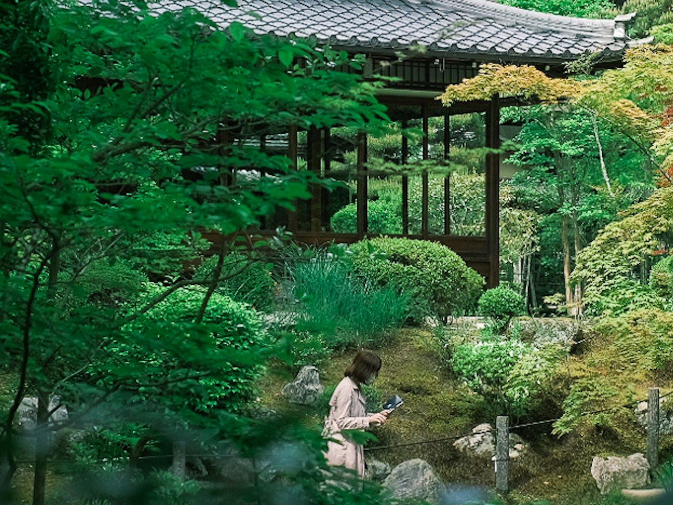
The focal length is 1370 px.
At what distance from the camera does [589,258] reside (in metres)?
10.4

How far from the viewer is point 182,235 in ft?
16.6

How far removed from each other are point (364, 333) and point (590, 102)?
3214 mm

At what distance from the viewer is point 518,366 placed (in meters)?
12.0

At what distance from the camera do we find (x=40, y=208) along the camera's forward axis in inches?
141

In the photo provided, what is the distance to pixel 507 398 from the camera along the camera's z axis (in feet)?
39.6

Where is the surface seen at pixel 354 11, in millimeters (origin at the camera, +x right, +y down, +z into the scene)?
(192, -2625, 14789)

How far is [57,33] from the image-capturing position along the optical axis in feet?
16.0

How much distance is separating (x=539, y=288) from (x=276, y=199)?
14.8m

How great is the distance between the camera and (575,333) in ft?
42.0

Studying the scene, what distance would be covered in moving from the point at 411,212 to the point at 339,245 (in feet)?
17.0

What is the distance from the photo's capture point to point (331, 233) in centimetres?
1405

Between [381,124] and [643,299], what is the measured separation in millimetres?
6323

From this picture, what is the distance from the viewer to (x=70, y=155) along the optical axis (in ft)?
12.7

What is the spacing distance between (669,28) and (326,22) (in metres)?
3.56

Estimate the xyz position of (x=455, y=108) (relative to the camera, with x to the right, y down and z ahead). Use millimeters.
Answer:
(1371, -1655, 15592)

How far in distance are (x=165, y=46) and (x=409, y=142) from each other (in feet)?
44.9

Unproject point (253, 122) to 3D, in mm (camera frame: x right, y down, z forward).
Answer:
(-308, -487, 5116)
